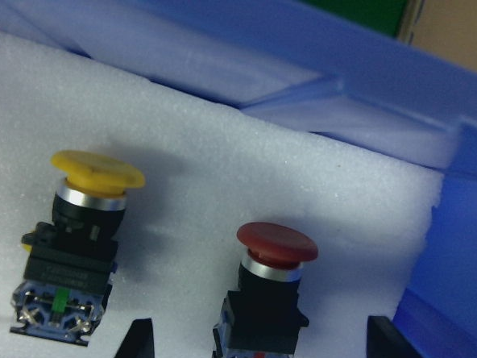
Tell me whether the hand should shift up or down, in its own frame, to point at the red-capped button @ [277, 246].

Up

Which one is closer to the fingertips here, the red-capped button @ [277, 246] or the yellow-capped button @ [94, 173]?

The red-capped button

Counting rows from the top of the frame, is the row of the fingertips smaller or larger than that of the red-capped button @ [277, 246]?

Larger

